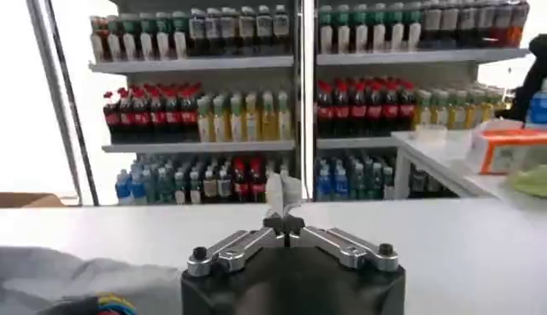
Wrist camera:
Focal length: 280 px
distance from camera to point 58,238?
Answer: approx. 450 mm
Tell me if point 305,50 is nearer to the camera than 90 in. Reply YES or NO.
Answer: YES
